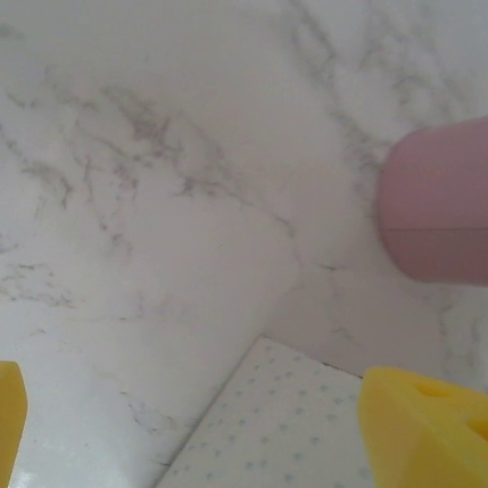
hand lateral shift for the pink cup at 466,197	14.3 cm right
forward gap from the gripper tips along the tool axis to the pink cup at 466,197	15.0 cm
